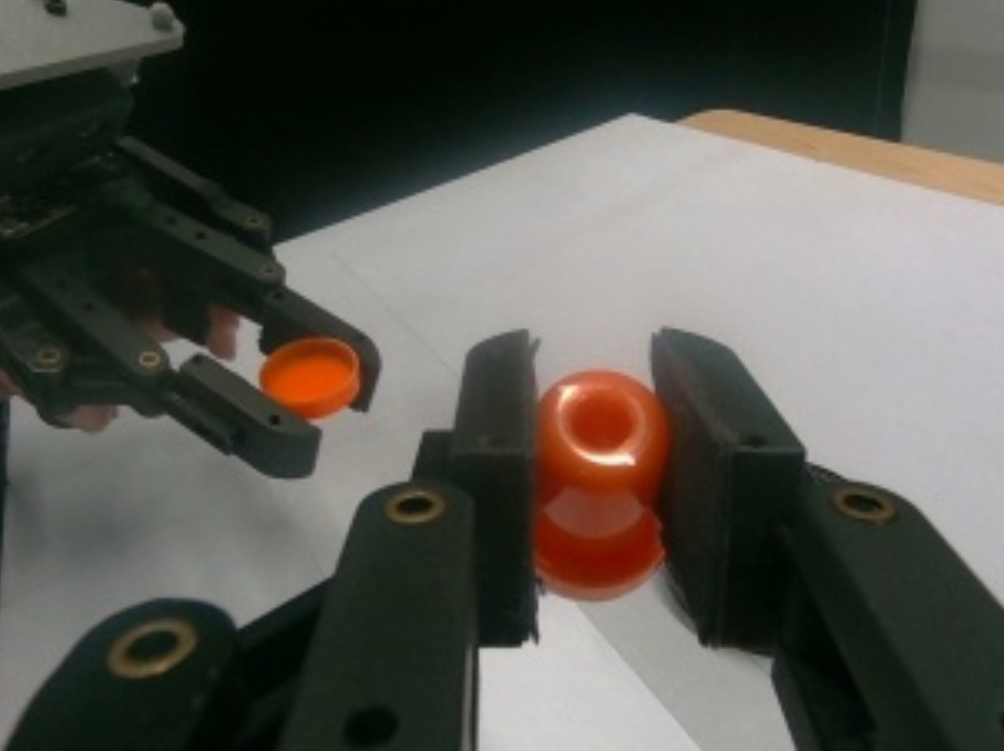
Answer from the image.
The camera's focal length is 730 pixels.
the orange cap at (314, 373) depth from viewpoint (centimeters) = 20
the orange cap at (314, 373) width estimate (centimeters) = 3
